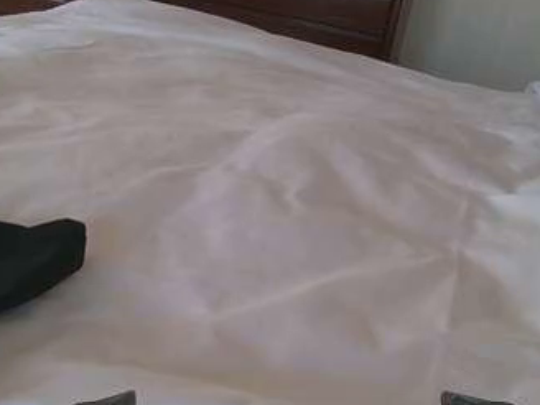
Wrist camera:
In terms of distance to the camera, which is greater: point (288,193) or point (91,344)? point (288,193)
In this picture, how far from the camera is point (539,51) (mm)? Just the number. 3187
Under 200 millimetres from the camera, point (377,348)? Write 1 for yes and 0 for no. 0
Estimate how far from the lens point (308,267) is. Measure in mm. Just the number. 522
Depth reading at point (180,358) (mm)? Just the number. 399
Tell me the distance between the camera and point (68,104). Measure in mm. Just the number. 789
How far is point (91,344) away from point (68,104) (mm)? Just the number. 463
